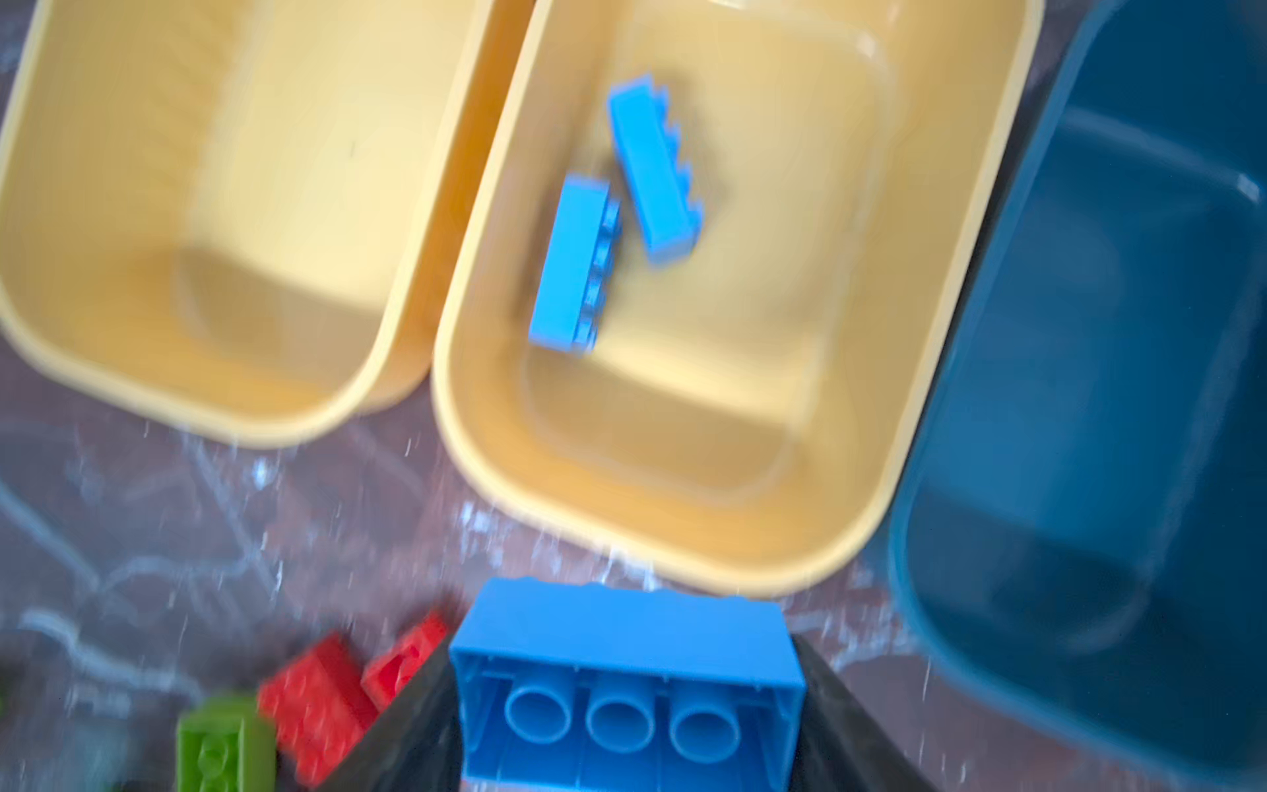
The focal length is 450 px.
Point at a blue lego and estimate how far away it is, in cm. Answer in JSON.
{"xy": [604, 664], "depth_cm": 6.4}
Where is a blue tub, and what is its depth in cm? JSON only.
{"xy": [1079, 507], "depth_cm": 20.6}
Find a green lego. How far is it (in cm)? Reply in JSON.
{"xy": [226, 740], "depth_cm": 21.0}
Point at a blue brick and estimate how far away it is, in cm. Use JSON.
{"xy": [649, 144], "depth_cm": 18.3}
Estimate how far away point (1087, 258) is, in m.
0.20
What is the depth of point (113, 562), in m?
0.23
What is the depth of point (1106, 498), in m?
0.20
